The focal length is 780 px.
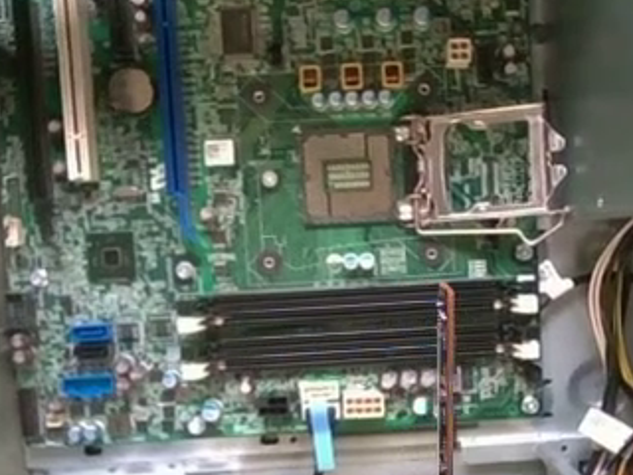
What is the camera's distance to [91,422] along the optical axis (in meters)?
0.369

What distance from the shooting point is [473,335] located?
35.5cm

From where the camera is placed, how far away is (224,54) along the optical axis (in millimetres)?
365

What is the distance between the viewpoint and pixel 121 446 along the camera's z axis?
37.8 cm

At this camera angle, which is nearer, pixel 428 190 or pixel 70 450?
pixel 428 190

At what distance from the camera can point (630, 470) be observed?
1.098 feet

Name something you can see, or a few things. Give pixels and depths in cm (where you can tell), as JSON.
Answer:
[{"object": "ram", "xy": [448, 402]}, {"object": "green motherboard", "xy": [254, 185], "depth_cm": 36.7}]

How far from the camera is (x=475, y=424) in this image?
370mm

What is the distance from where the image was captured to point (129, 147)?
370mm

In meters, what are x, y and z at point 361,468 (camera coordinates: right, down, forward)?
(0.022, 0.114, 0.377)

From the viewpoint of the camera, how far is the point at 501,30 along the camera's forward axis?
36.0 centimetres

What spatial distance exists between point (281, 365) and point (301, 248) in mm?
55

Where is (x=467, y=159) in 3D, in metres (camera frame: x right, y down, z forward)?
(0.070, -0.036, 0.361)

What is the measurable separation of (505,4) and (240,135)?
0.442 feet

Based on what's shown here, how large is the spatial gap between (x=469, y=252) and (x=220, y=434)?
14.5cm

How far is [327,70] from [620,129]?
0.477ft
